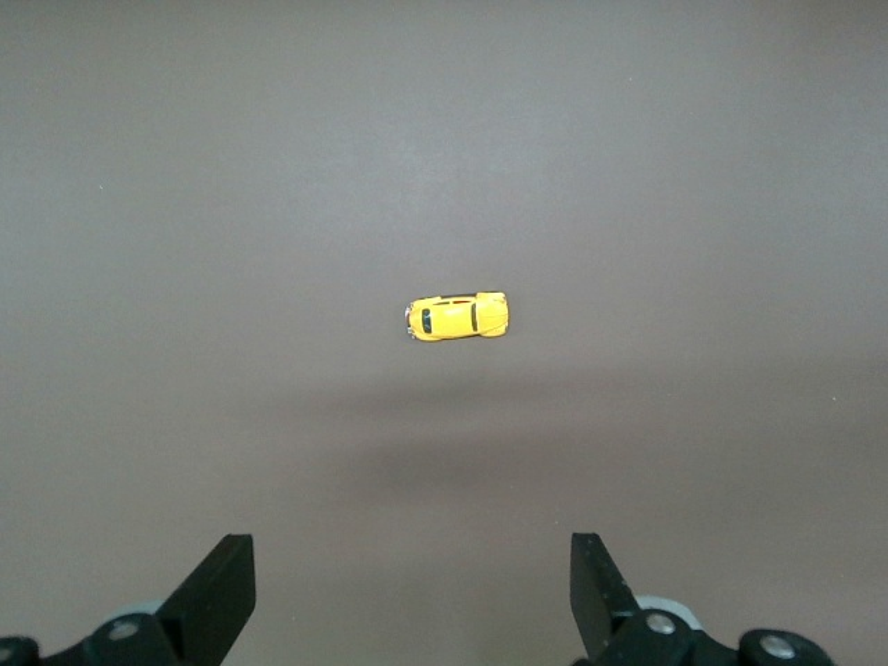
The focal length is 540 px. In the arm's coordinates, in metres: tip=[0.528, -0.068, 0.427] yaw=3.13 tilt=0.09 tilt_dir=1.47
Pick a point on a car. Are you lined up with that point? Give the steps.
Car: at (458, 315)
Spot straight below the gripper: (441, 330)
Gap right in the picture: about 0.018 m
Gap up in the picture: about 0.014 m
Picture right, in the arm's axes = (cos(yaw), sin(yaw)) = (cos(3.13), sin(3.13)) = (-1.000, 0.012)
Picture up, in the arm's axes = (-sin(yaw), cos(yaw)) = (-0.012, -1.000)
Move = gap right * picture right + gap up * picture up = 0.018 * (-1.000, 0.012) + 0.014 * (-0.012, -1.000) = (-0.018, -0.014) m
Goal = tip + move = (0.528, -0.068) + (-0.018, -0.014) = (0.510, -0.082) m
Length of the move = sqrt((-0.018)^2 + (-0.014)^2) = 0.023 m
Lined up (within 0.02 m)? 0.023 >= 0.02, so no
